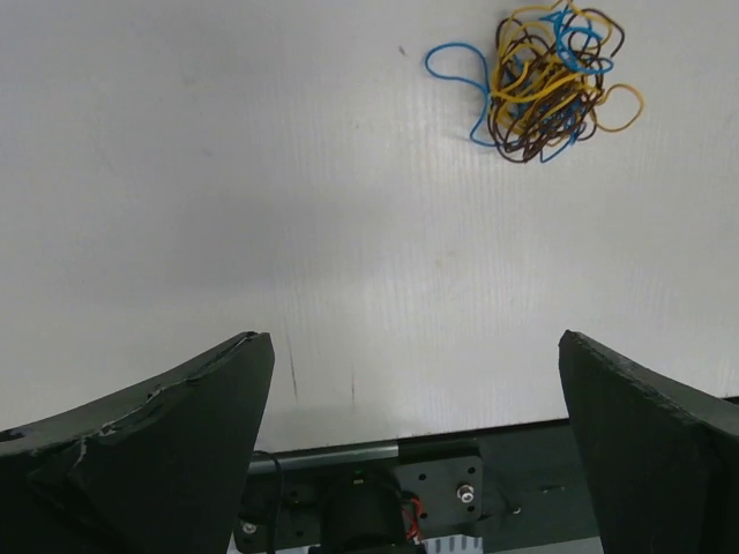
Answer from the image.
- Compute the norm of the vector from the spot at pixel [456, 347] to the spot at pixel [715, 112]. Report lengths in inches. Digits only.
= 9.3
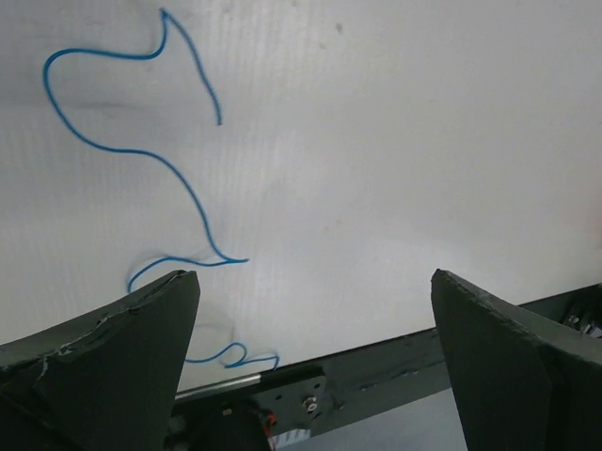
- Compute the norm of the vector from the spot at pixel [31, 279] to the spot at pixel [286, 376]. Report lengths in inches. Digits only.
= 8.8
